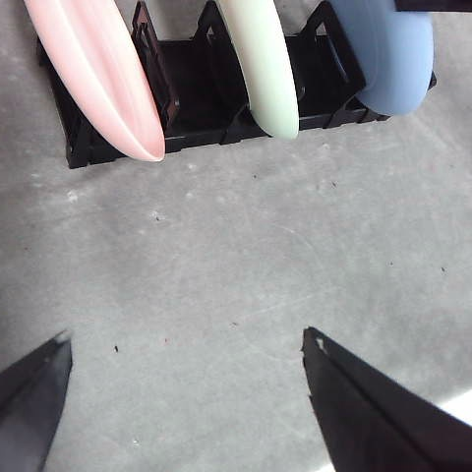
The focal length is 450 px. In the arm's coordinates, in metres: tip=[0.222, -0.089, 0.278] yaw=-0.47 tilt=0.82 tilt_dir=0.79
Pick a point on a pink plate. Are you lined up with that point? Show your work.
Pink plate: pixel (107, 95)
Where the gripper would land, going straight down: (88, 401)
Offset right in the image: about -0.019 m (measured parallel to the ground, though from here the point appears right of the landing spot)
Offset up in the image: about 0.171 m
Image right, in the arm's axes = (cos(yaw), sin(yaw)) = (cos(-0.47), sin(-0.47)) = (0.892, -0.453)
Image up, in the arm's axes = (-sin(yaw), cos(yaw)) = (0.453, 0.892)
Move = offset right * image right + offset up * image up = -0.019 * (0.892, -0.453) + 0.171 * (0.453, 0.892) = (0.061, 0.161) m
New position = tip + move = (0.222, -0.089) + (0.061, 0.161) = (0.283, 0.072) m
Length of the move = sqrt(0.061^2 + 0.161^2) = 0.172 m
Lined up (within 0.02 m)? 0.172 >= 0.02, so no
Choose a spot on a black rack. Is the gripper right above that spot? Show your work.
Black rack: pixel (195, 74)
Where the gripper would land, going straight down: (88, 401)
Offset right in the image: about 0.080 m
Offset up in the image: about 0.320 m
Image right, in the arm's axes = (cos(yaw), sin(yaw)) = (cos(-0.47), sin(-0.47)) = (0.892, -0.453)
Image up, in the arm's axes = (-sin(yaw), cos(yaw)) = (0.453, 0.892)
Move = offset right * image right + offset up * image up = 0.080 * (0.892, -0.453) + 0.320 * (0.453, 0.892) = (0.216, 0.249) m
New position = tip + move = (0.222, -0.089) + (0.216, 0.249) = (0.438, 0.160) m
Length of the move = sqrt(0.216^2 + 0.249^2) = 0.330 m
Lined up (within 0.02 m)? 0.330 >= 0.02, so no
